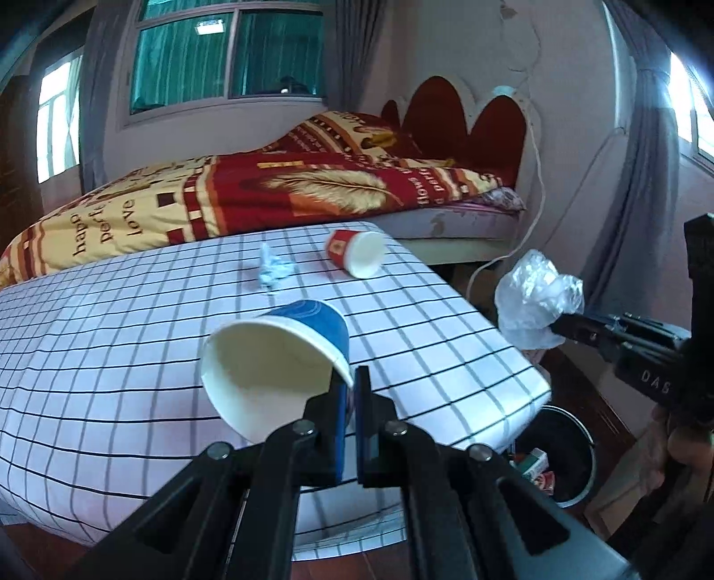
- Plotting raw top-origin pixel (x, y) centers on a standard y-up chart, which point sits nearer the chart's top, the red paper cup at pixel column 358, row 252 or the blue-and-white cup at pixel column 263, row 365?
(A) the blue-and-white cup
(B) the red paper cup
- (A) the blue-and-white cup
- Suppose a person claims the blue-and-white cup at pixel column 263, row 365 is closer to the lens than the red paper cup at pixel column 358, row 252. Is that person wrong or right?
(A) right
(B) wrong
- (A) right
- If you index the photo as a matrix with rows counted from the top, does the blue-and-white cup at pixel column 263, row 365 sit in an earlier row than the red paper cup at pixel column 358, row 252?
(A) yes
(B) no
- (B) no
